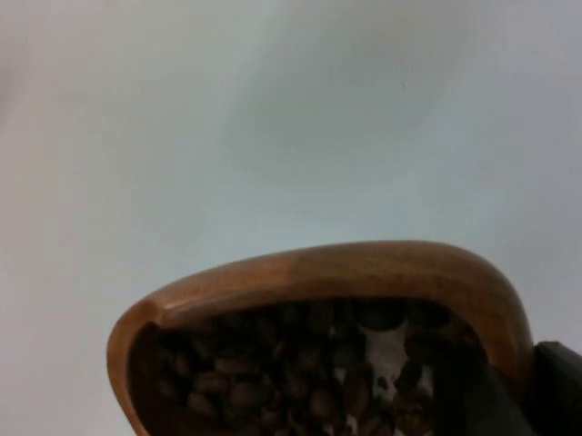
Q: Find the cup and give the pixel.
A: x=337, y=281
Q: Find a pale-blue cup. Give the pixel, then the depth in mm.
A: can't see any pale-blue cup
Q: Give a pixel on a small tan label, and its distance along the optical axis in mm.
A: can't see any small tan label
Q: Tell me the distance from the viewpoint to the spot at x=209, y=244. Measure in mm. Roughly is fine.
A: 321 millimeters
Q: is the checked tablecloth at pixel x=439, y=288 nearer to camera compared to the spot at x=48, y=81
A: checked tablecloth not visible
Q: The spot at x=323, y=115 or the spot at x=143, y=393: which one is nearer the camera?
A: the spot at x=143, y=393
